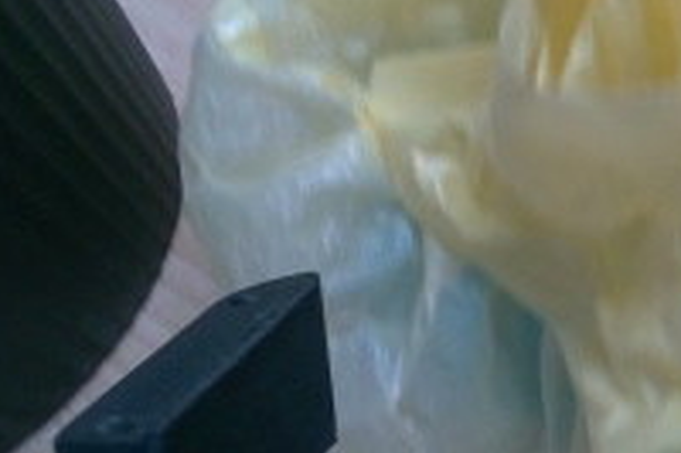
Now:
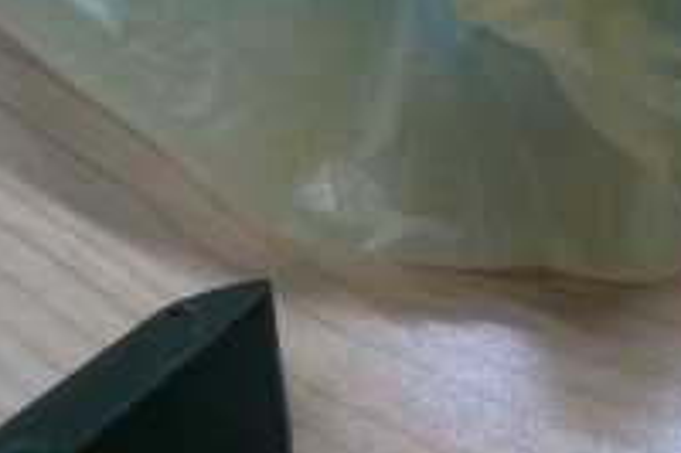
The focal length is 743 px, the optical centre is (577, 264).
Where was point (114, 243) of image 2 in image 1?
out of view
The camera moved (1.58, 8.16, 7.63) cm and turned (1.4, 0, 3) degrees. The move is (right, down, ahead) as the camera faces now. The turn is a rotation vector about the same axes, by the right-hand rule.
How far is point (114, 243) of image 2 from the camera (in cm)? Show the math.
Match in image 1: out of view, so can't triangulate
Depth ≈ 11.4 cm
